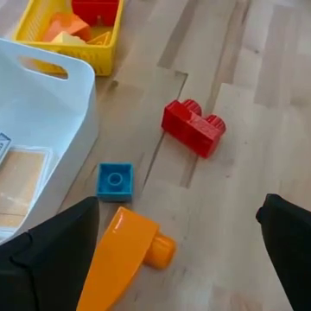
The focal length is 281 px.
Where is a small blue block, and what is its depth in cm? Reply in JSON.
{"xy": [115, 181], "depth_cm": 26.6}
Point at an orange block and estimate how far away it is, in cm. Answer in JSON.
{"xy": [126, 254], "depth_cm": 22.1}
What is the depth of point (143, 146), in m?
0.307
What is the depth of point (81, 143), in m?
0.267
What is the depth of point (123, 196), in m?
0.259
